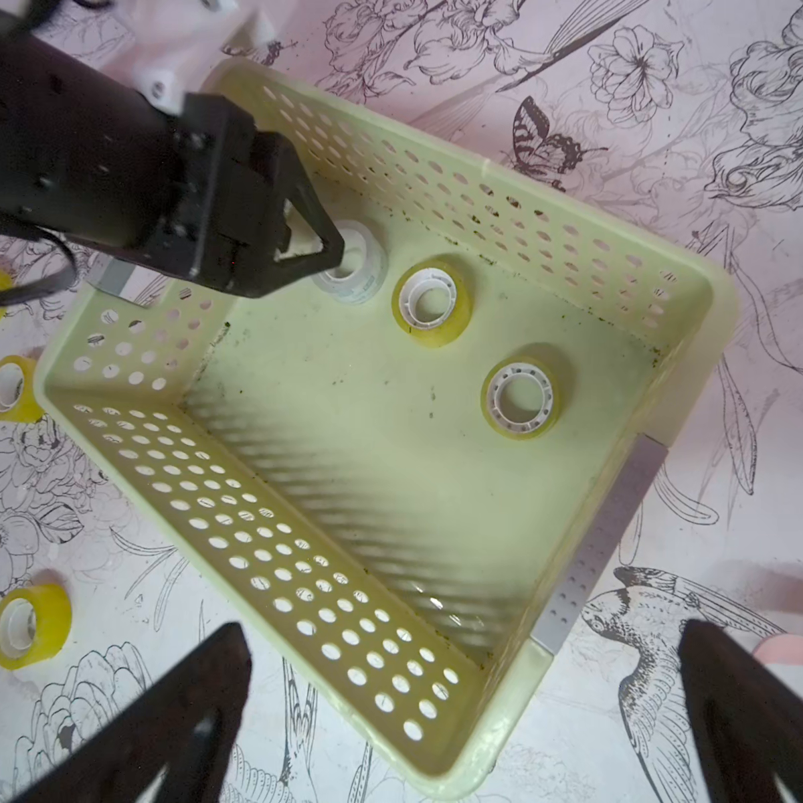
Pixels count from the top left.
How far left or right of the fingertips is the yellow roll at x=33, y=611? About 31.4 cm to the left, I think.
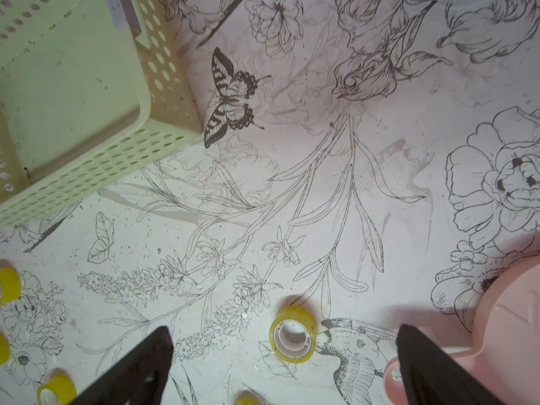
How far left or right of the fingertips is the tape roll at x=292, y=335? About 0.6 cm to the right, I think.
